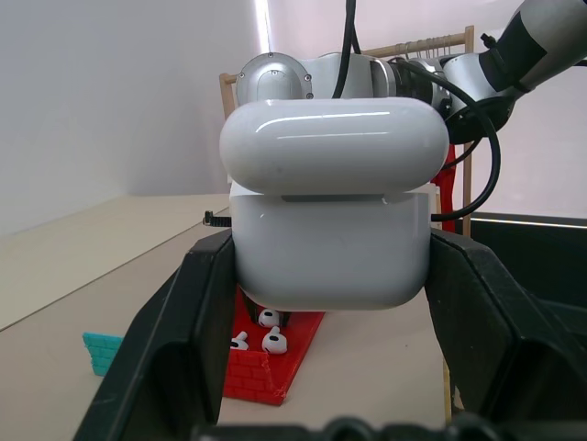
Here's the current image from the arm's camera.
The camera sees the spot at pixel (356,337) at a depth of 0.26m.
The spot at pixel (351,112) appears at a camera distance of 0.07m.
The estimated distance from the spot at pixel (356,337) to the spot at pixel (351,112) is 0.21m.
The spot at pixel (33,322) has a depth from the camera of 0.33m.
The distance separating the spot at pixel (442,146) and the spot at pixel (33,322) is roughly 0.40m.
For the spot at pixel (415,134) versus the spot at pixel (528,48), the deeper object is the spot at pixel (528,48).
